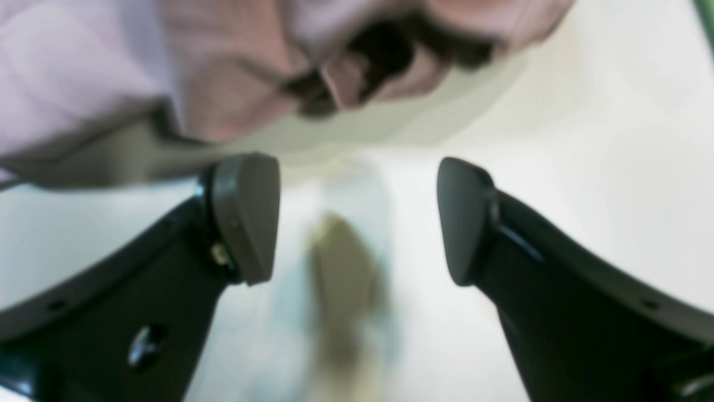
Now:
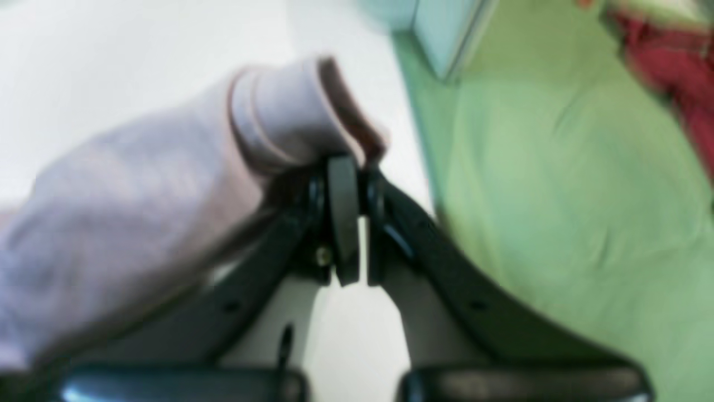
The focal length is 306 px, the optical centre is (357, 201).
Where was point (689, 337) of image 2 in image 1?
out of view
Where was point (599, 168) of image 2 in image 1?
out of view
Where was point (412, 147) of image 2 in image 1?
out of view
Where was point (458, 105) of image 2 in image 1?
out of view
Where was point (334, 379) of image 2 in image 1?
[558, 201]
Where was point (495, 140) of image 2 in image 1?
out of view
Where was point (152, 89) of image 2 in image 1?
out of view
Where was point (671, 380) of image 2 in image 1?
out of view
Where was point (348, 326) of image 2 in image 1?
[581, 140]
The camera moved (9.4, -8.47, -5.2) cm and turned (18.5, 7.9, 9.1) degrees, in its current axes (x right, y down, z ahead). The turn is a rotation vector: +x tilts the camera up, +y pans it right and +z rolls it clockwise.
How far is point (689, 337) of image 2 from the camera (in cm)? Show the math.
Match in image 1: out of view, so can't triangulate
Estimated depth: about 25.4 cm
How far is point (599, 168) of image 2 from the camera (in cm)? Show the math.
Match in image 1: out of view, so can't triangulate
Estimated depth: about 32.1 cm
